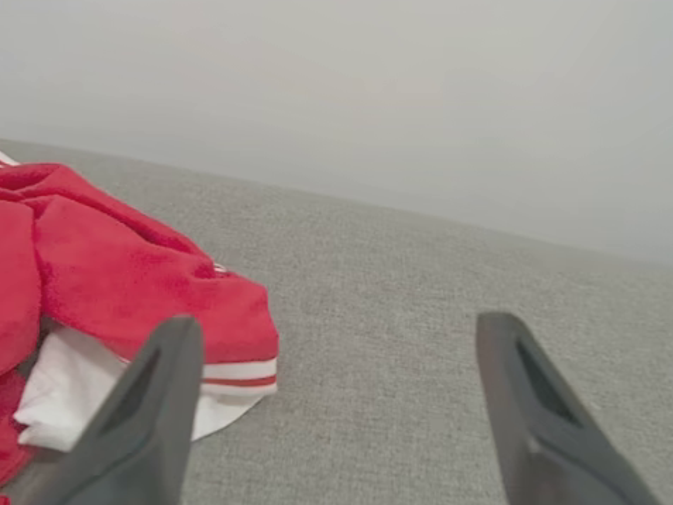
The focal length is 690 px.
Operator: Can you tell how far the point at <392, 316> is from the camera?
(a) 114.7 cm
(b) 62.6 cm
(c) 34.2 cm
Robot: (c)
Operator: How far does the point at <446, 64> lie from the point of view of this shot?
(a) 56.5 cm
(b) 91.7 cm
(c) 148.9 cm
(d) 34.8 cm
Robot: (a)
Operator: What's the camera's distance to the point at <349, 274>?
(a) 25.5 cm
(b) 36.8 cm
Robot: (b)
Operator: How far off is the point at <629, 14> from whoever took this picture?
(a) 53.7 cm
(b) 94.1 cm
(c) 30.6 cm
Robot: (a)
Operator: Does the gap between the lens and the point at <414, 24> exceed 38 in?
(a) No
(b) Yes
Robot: (a)
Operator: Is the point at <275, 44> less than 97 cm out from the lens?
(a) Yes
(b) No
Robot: (a)
